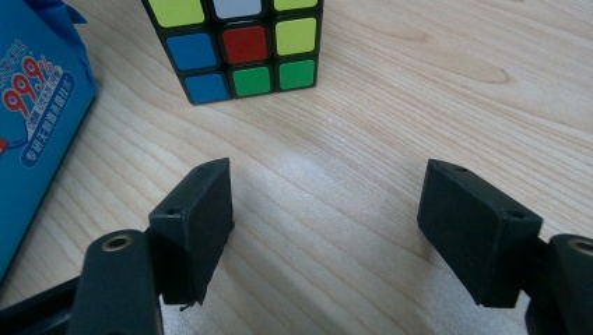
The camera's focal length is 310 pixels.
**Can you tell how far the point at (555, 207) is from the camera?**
4.2 inches

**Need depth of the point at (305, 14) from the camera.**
4.1 inches

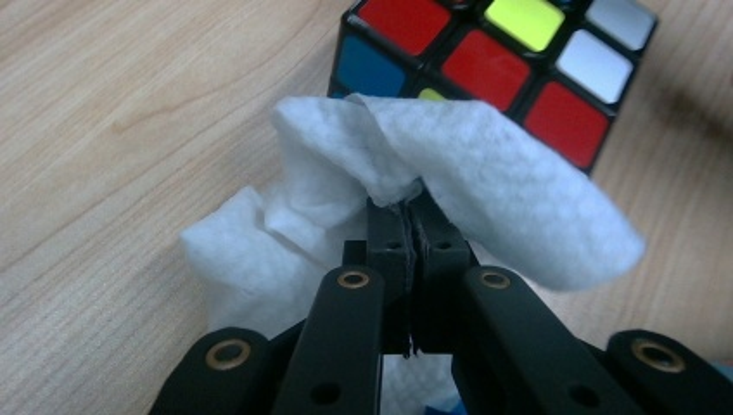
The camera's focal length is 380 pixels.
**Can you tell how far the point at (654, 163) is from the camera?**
5.9 inches

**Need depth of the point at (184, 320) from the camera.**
3.9 inches

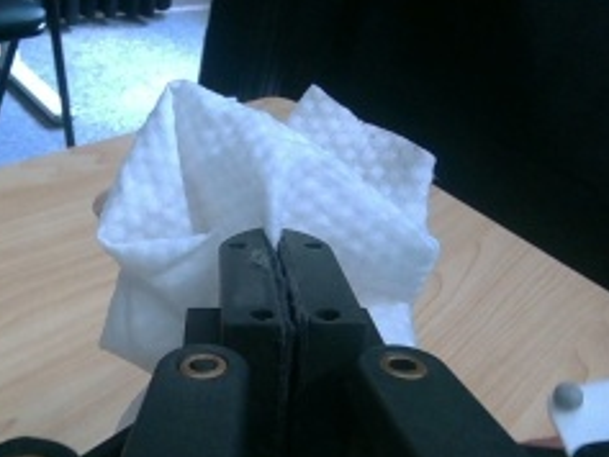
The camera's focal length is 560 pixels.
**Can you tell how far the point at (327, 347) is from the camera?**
2.9 inches

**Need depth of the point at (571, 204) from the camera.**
48.4 inches

